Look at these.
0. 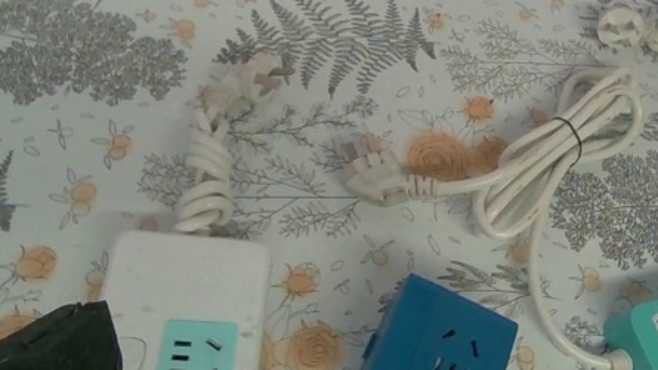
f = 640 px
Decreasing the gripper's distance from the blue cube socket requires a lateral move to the right.
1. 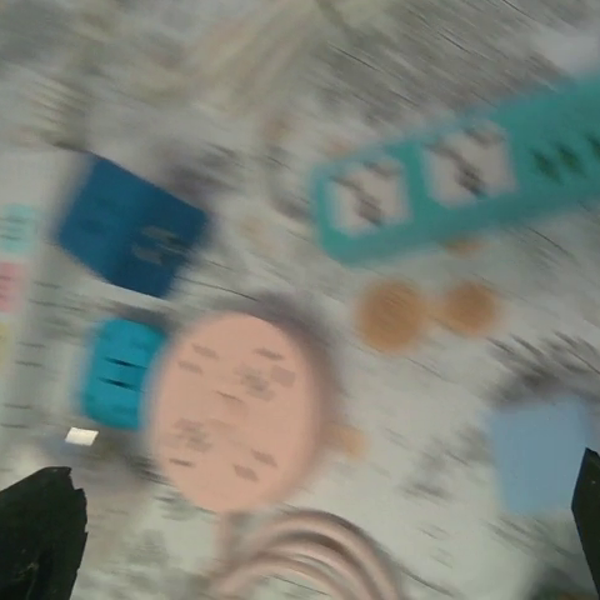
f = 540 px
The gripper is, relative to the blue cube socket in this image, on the right.
